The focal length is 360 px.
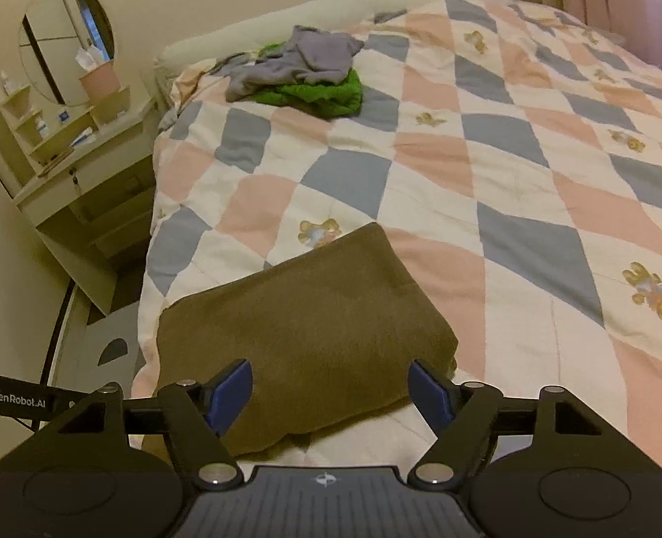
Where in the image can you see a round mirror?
(66, 43)

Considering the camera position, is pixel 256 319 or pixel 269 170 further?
pixel 269 170

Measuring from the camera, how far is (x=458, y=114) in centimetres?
58.7

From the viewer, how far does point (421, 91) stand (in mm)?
684

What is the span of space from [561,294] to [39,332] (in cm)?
158.6

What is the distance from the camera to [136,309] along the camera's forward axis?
1331 millimetres

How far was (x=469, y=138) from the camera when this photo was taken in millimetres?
508

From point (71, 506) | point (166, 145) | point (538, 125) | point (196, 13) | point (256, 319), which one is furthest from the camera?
point (196, 13)

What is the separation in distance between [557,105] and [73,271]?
1617mm

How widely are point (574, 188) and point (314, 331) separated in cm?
37.8

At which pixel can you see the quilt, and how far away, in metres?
(551,172), 0.418 metres

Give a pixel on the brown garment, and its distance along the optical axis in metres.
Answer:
(311, 324), 0.273 metres

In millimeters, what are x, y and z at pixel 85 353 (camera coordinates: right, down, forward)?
(-1018, 339, 1236)

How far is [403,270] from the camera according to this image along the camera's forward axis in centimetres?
28.8

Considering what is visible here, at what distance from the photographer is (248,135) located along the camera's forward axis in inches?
25.73

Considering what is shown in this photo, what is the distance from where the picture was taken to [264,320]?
0.974 ft

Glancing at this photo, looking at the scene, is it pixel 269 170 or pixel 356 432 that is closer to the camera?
pixel 356 432

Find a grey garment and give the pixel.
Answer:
(301, 62)

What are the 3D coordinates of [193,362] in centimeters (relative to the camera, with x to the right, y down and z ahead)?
(-12.4, 8.3, 30.5)

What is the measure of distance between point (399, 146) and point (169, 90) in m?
0.963

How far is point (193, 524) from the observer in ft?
0.138
